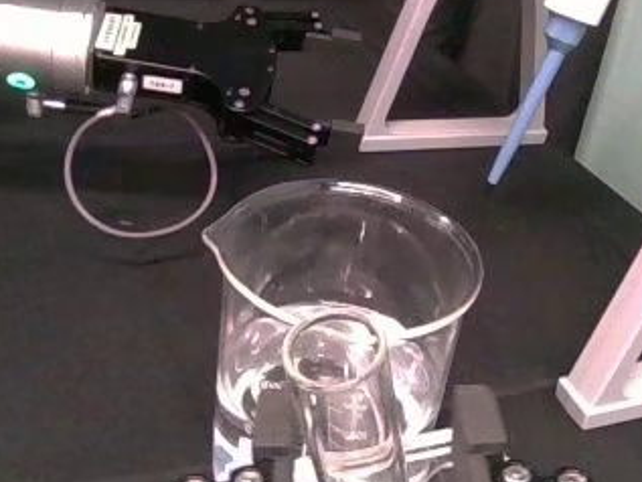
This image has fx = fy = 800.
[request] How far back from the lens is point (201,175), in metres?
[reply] 0.54 m
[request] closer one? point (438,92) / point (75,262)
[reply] point (75,262)
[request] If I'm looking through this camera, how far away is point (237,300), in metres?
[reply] 0.26 m
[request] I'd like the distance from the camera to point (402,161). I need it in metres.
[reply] 0.60 m
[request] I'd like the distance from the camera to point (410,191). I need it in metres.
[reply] 0.57 m
